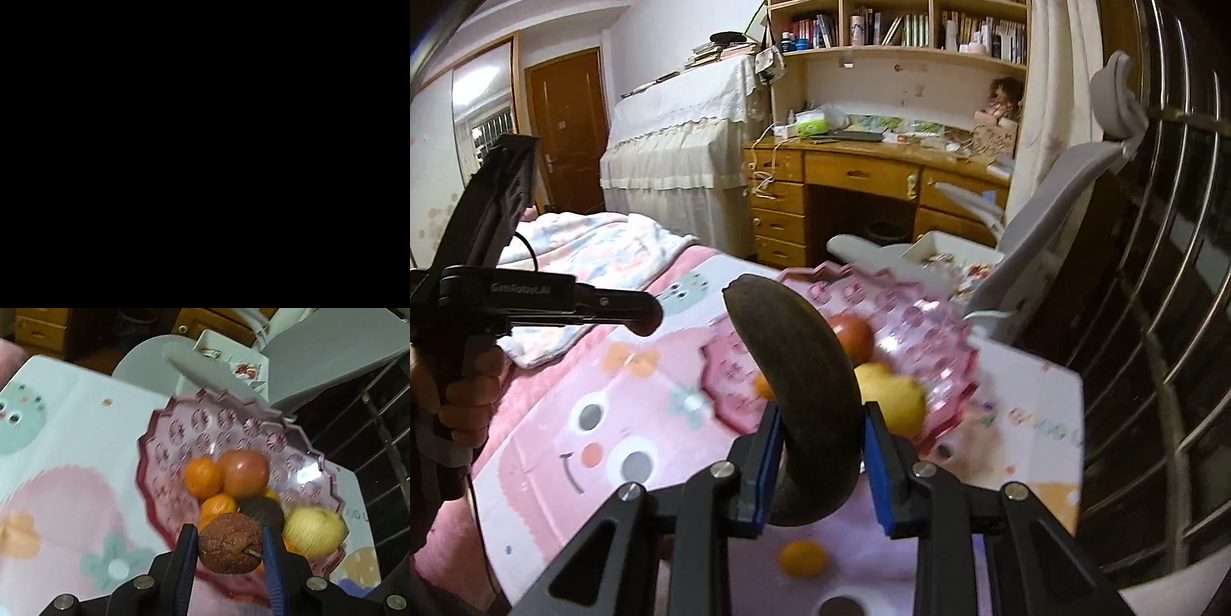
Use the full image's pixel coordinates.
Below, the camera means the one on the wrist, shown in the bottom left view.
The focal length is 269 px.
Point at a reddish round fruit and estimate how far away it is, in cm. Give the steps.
Position in the image: (244, 472)
Edges: (242, 449), (245, 497)
Apparent span = sqrt((245 - 242)^2 + (497 - 449)^2) = 48 px
Real span: about 5.6 cm
Depth = focal length * real span / apparent span = 269 * 5.6 / 48 = 31.4 cm
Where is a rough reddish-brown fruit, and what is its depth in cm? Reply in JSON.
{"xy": [231, 543], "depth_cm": 11.0}
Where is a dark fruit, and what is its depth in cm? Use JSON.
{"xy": [262, 512], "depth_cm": 28.6}
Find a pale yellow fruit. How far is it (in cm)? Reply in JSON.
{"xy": [315, 528], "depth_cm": 25.5}
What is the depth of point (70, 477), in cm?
25.6
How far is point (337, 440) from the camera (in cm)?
82.3
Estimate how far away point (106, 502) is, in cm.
26.3
